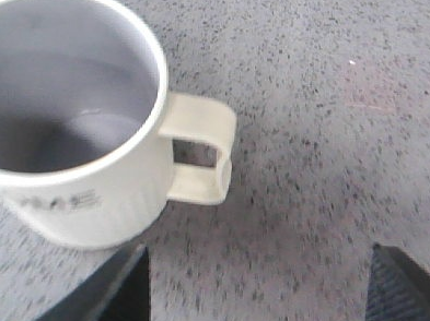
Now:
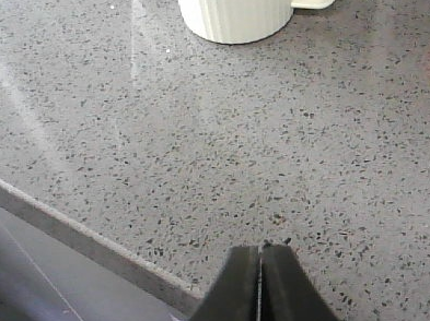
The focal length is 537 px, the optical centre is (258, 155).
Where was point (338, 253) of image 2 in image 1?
out of view
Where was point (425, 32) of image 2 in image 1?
[329, 238]
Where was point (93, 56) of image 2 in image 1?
out of view
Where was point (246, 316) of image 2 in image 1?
on the gripper
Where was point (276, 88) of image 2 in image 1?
out of view
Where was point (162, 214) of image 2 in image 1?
out of view
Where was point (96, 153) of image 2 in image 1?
out of view
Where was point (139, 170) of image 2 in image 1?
out of view
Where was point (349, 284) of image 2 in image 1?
out of view
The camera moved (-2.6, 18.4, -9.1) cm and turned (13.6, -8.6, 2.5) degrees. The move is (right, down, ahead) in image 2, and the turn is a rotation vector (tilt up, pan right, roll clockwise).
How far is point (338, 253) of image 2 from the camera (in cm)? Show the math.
Same point in image 1: out of view, so can't triangulate
Depth by eye ≈ 24.9 cm
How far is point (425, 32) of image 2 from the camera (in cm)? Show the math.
Same point in image 1: (329, 238)
Lens distortion: small
With the camera's turn undone = (329, 238) rotated by (-13.6, 8.6, -2.5) degrees = (429, 376)
Parallax in y = 376 − 32 = 344 px
Pixels from centre = 376 − 155 = 221 px
Depth = (focal length × move down − pixels from centre × move ahead) / parallax = (537 × 18.4 − 221 × (-9.1)) / 344 = (9880.8 − (-2011.1)) / 344 = 11891.9 / 344 = 34.6 cm
